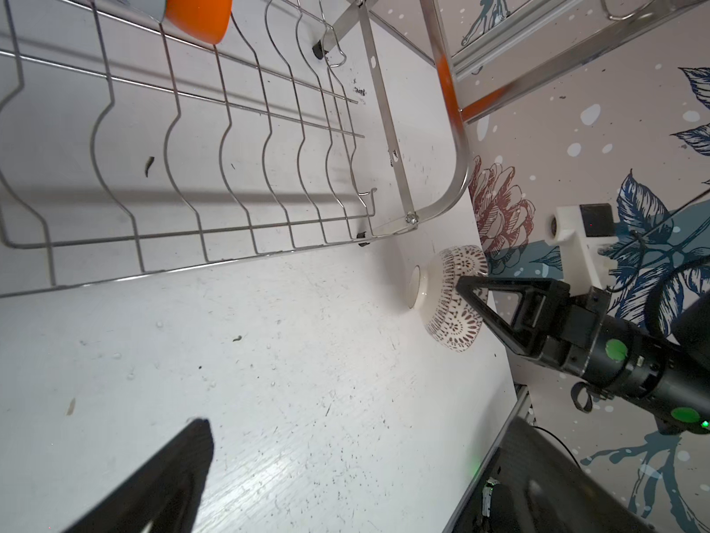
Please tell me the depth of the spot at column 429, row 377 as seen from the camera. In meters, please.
0.428 m
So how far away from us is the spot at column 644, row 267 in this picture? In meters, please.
0.542 m
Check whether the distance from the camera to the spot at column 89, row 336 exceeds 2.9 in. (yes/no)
yes
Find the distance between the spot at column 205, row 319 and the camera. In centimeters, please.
22.5 cm
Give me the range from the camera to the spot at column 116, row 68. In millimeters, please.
206 mm
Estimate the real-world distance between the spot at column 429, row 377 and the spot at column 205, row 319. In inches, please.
12.5 in
